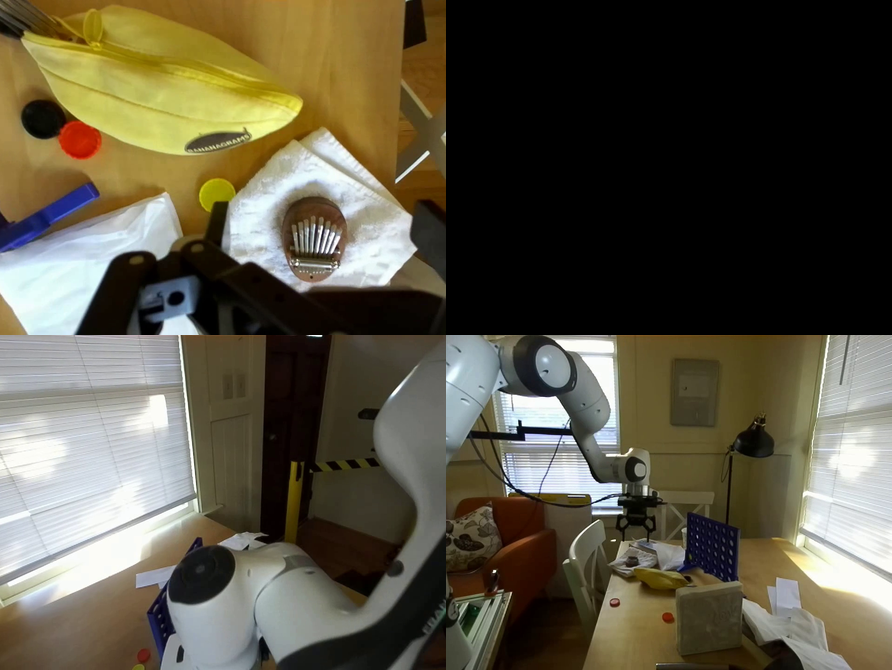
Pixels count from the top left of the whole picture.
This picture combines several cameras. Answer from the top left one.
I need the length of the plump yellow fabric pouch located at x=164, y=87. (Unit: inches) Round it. 8 in.
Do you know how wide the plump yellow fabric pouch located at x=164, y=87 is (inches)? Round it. 4 in.
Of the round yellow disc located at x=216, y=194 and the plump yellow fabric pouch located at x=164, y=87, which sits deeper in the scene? The round yellow disc.
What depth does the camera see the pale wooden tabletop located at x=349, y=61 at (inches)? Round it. 11 in.
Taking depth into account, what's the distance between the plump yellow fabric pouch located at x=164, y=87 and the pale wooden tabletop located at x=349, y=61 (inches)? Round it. 6 in.
